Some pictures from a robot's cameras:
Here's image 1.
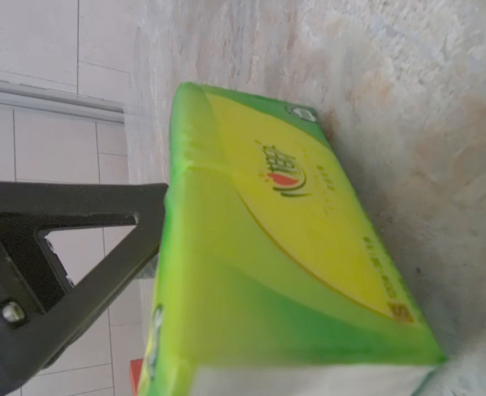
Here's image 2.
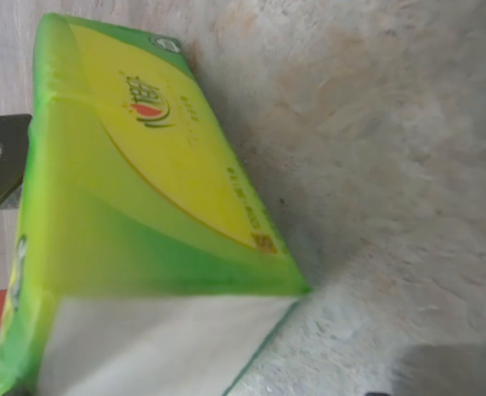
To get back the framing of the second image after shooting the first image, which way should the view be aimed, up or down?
down
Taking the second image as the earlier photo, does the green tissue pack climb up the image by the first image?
no
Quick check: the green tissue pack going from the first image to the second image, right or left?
left
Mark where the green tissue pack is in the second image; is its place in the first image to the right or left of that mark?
right
